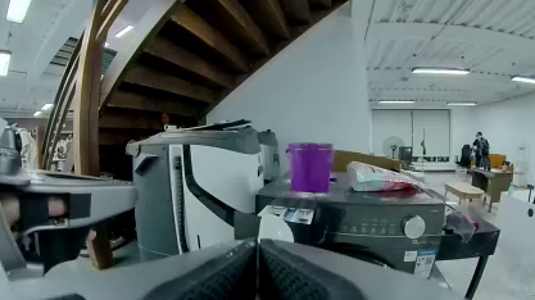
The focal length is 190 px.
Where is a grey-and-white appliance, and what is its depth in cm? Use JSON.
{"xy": [191, 191], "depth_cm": 84.5}
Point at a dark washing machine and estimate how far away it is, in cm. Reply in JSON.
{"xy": [379, 227], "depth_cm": 48.2}
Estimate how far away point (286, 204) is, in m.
0.603
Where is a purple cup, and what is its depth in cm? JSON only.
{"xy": [309, 168], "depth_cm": 63.5}
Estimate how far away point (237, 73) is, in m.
2.110
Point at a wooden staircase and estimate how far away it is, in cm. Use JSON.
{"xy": [235, 7], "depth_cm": 124.2}
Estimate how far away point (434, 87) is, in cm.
339.4
